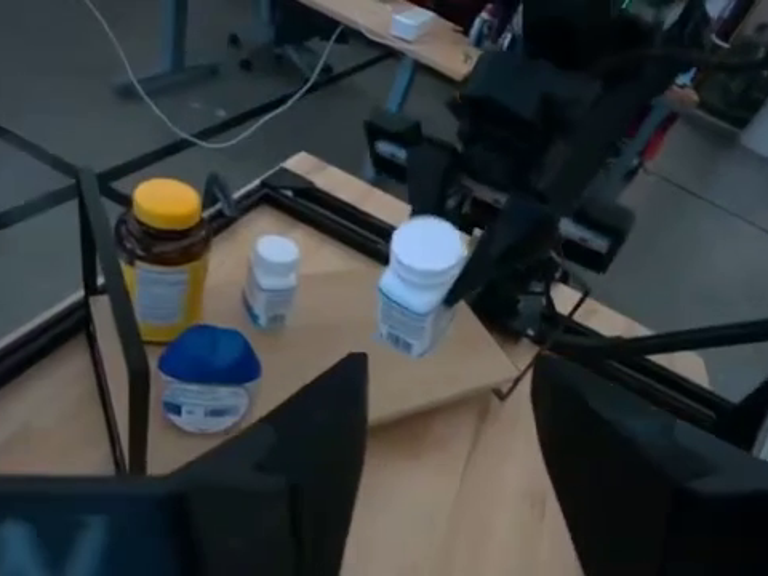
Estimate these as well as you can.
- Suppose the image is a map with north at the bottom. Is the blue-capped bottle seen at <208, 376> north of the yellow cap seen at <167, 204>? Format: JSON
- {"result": "yes"}
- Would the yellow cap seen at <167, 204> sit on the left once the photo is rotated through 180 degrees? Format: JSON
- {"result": "no"}
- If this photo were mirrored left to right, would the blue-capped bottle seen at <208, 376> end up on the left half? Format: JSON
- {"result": "no"}
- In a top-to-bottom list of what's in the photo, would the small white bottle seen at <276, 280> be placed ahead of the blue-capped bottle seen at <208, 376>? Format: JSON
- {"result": "yes"}
